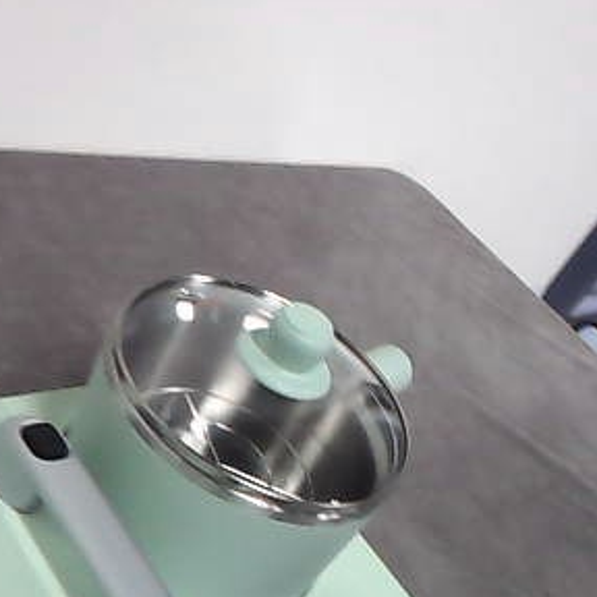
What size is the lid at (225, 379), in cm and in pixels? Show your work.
True span ~ 15.3 cm
Opposite edges: (116, 325), (402, 468)
Span in the image = sqrt((402 - 116)**2 + (468 - 325)**2) = 320 px
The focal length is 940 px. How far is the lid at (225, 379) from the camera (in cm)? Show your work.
Depth = focal length * true span / span in the image = 940 * 15.3 / 320 = 44.9 cm
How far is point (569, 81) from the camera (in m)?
1.222
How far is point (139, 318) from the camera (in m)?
0.453
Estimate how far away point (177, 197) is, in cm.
85.1
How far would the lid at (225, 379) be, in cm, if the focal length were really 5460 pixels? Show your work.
Depth = focal length * true span / span in the image = 5460 * 15.3 / 320 = 261.1 cm
